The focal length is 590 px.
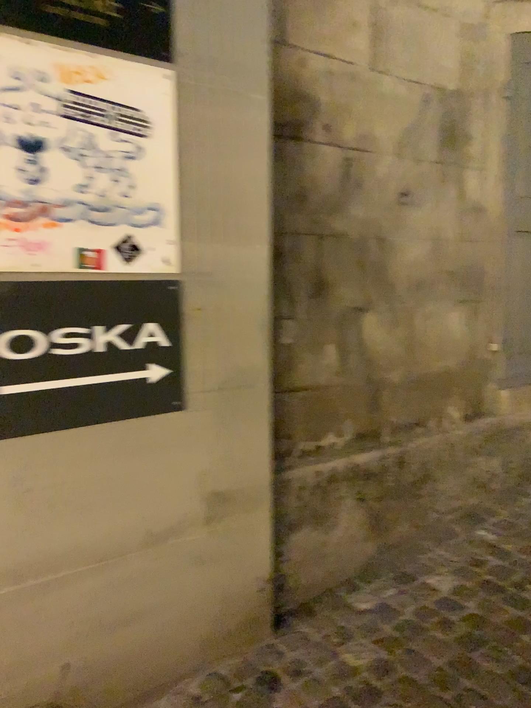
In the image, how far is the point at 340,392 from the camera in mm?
2330

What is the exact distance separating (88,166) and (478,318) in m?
2.00

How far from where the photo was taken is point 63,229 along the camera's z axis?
1.53m

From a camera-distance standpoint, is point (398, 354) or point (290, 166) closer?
point (290, 166)

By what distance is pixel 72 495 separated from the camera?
1.62 metres

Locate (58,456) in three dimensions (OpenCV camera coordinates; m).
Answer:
(-0.56, 0.30, 1.59)

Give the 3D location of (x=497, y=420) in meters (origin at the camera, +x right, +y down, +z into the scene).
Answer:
(1.19, 0.38, 2.98)

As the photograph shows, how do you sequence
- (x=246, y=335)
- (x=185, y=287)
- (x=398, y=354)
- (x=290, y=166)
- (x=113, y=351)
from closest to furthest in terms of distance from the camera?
1. (x=113, y=351)
2. (x=185, y=287)
3. (x=246, y=335)
4. (x=290, y=166)
5. (x=398, y=354)

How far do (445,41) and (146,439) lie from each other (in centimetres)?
207

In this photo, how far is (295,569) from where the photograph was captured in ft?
7.46

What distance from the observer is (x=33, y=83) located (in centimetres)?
146

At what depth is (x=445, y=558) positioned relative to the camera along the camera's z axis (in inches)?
97.0

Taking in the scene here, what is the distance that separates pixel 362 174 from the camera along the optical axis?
7.53ft

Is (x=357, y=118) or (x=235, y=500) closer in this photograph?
(x=235, y=500)

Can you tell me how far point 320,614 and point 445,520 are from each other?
0.85 meters

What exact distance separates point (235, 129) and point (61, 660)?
1.65 m

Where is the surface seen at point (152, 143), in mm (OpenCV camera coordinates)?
(-318, -573, 1659)

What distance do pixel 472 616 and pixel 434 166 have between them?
1800 mm

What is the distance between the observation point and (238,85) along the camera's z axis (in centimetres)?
183

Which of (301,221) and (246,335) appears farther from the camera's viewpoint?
(301,221)

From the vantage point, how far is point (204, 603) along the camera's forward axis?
6.35ft

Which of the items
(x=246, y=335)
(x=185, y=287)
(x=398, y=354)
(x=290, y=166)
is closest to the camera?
(x=185, y=287)

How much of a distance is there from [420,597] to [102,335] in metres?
1.56
